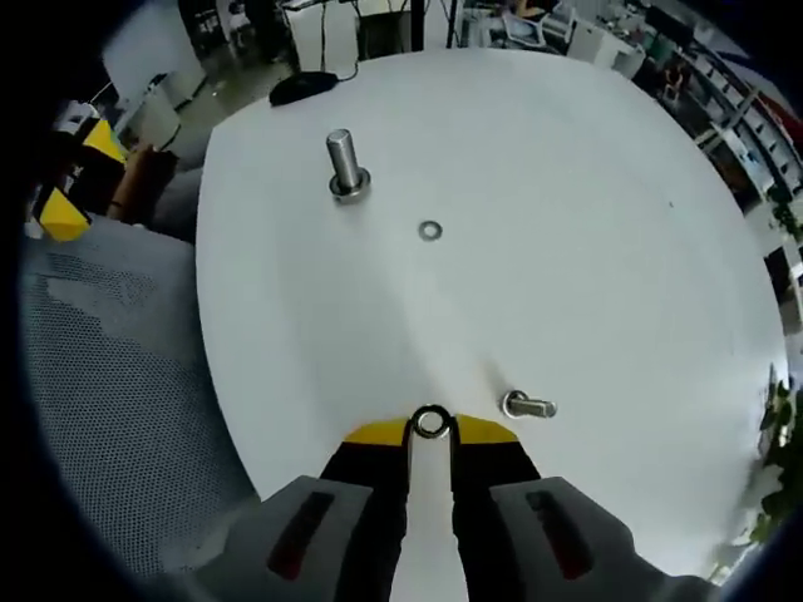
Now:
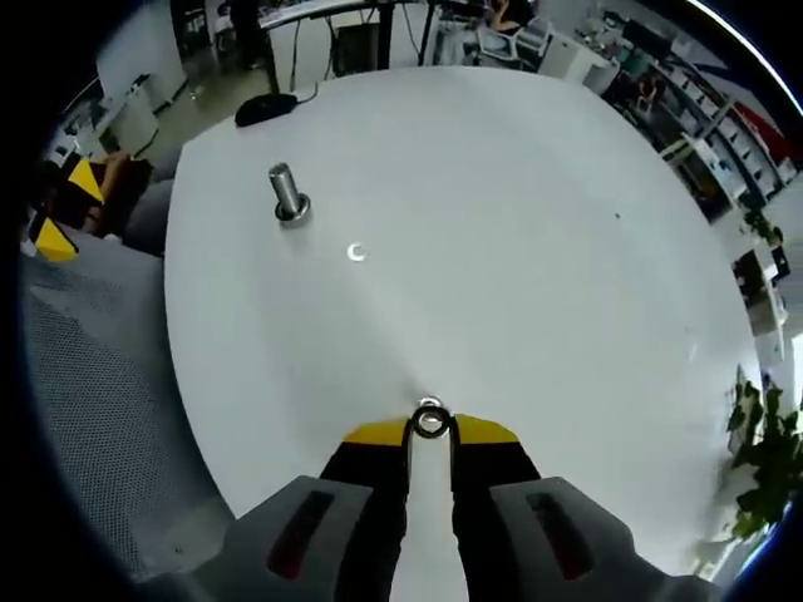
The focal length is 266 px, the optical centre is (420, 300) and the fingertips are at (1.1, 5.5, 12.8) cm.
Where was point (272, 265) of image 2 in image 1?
[327, 244]
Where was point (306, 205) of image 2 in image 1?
[365, 179]
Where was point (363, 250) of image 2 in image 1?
[437, 229]
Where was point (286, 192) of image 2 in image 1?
[345, 162]
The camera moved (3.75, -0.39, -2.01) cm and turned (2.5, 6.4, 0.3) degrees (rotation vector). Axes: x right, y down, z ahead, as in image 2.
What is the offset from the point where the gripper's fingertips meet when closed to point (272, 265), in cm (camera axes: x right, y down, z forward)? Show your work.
Match in image 1: (327, 244)
Lens distortion: too large to triangulate
Estimated depth ≈ 21.9 cm
Right of the camera ≈ -13.7 cm
Down from the camera ≈ -3.2 cm
From the fingertips = (right, down, depth) - fingertips = (-13.7, -3.2, 21.9) - (1.1, 5.5, 12.8) = (-14.8, -8.7, 9.1) cm
Between the fingers? no
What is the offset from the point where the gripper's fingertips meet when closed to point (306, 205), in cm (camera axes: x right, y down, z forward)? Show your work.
Match in image 1: (365, 179)
Lens distortion: too large to triangulate
Estimated depth ≈ 22.7 cm
Right of the camera ≈ -10.9 cm
Down from the camera ≈ -9.1 cm
From the fingertips = (right, down, depth) - fingertips = (-10.9, -9.1, 22.7) - (1.1, 5.5, 12.8) = (-12.0, -14.6, 9.9) cm
Between the fingers? no
